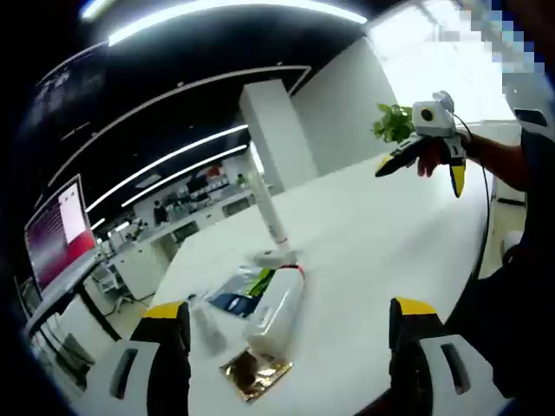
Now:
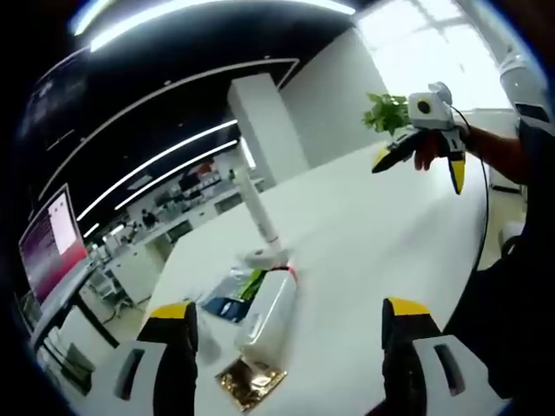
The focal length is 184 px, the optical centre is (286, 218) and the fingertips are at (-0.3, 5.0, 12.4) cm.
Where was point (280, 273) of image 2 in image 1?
[289, 271]
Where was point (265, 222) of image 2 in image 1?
[276, 223]
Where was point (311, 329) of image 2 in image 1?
[317, 325]
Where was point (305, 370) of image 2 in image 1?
[311, 363]
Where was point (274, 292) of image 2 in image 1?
[284, 288]
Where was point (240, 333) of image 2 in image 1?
[248, 326]
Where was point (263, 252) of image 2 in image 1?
[272, 252]
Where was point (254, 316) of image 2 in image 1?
[264, 309]
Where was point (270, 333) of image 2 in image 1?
[279, 326]
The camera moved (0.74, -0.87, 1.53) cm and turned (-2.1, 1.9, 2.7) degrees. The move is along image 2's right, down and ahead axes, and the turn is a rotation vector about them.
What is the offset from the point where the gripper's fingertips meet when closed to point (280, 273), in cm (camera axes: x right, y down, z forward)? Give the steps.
Match in image 1: (289, 271)
Lens distortion: small
Corrected for the turn = (289, 271) rotated by (2.1, -1.9, -2.7) degrees = (285, 264)
Parallax in y = 264 - 273 = -9 px, too small to triangulate
Estimated depth: about 23.7 cm
Right of the camera: about -0.8 cm
Down from the camera: about 7.3 cm
From the fingertips = (right, down, depth) - fingertips = (-0.8, 7.3, 23.7) - (-0.3, 5.0, 12.4) = (-0.5, 2.3, 11.3) cm
Would closing now pinch that exact spot? no
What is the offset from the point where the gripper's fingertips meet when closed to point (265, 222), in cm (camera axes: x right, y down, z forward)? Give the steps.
Match in image 1: (276, 223)
Lens distortion: small
Corrected for the turn = (276, 223) rotated by (2.1, -1.9, -2.7) degrees = (270, 217)
Parallax in x = 270 - 265 = 5 px, too small to triangulate
Estimated depth: about 35.1 cm
Right of the camera = (x - centre x) * depth / focal length = (265 - 286) * 35.1 / 184 = -4.0 cm
Down from the camera = (y - centre y) * depth / focal length = (222 - 218) * 35.1 / 184 = 0.8 cm
From the fingertips = (right, down, depth) - fingertips = (-4.0, 0.8, 35.1) - (-0.3, 5.0, 12.4) = (-3.7, -4.2, 22.7) cm
Would closing now pinch that exact spot? no
